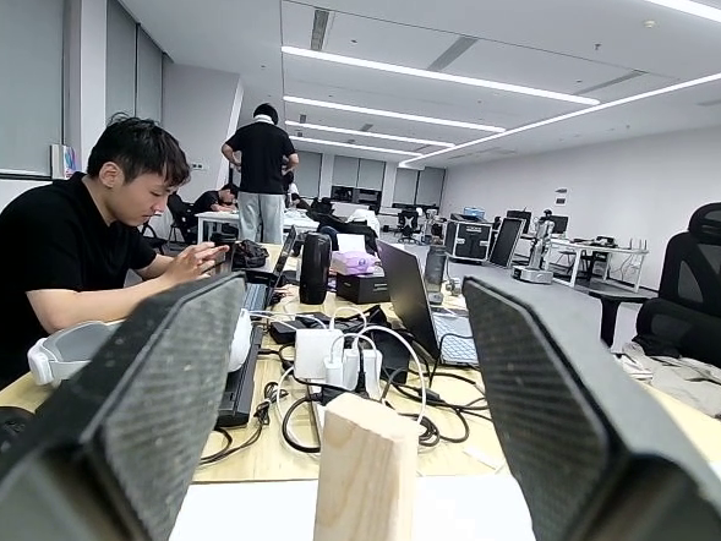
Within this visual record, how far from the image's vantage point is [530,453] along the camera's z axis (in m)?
0.066

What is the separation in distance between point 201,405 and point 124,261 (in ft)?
3.774

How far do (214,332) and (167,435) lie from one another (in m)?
0.023

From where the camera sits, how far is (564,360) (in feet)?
0.191

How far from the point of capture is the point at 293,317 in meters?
0.976

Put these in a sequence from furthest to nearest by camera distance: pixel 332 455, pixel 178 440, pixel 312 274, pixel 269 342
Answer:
pixel 312 274, pixel 269 342, pixel 332 455, pixel 178 440

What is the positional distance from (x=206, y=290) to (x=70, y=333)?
0.665 meters

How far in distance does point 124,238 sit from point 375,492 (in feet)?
3.593

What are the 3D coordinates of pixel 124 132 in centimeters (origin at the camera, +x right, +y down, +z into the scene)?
(-56.8, -33.1, 88.9)

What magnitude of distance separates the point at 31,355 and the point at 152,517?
2.033 ft

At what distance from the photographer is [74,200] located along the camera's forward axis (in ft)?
2.934

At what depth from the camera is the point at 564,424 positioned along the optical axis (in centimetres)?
5.6

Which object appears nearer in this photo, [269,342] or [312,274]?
[269,342]

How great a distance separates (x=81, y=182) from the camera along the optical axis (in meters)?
0.924

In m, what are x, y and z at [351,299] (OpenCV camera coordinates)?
(-0.029, 0.092, 1.191)

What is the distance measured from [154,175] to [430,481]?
0.896 metres

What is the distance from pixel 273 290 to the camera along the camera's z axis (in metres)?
1.142

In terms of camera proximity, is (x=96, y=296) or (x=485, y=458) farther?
(x=96, y=296)

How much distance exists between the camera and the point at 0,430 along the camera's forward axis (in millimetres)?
410

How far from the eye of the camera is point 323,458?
0.178 meters

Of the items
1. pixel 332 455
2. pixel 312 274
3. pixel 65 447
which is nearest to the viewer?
pixel 65 447

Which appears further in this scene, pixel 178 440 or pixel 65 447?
pixel 178 440

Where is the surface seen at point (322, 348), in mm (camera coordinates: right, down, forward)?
(-61, 124, 589)
